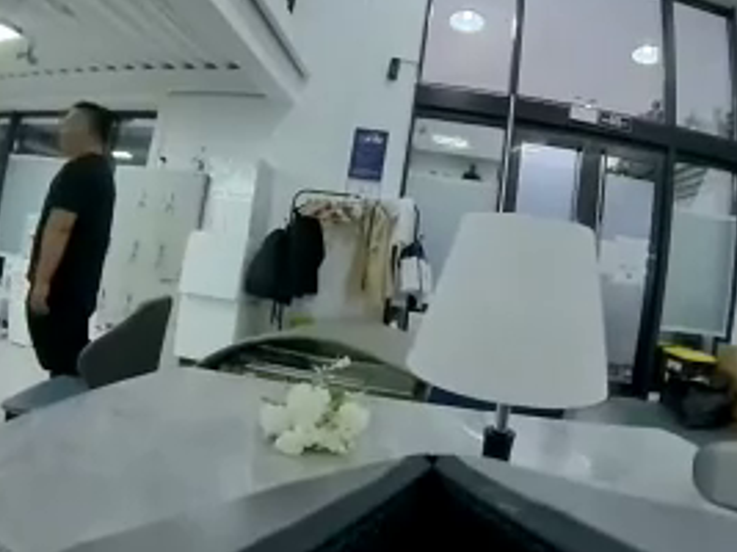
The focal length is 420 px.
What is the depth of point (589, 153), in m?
3.821
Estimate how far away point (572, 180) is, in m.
3.815
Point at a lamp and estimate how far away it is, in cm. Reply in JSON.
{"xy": [512, 327], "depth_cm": 37.8}
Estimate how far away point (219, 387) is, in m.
0.833
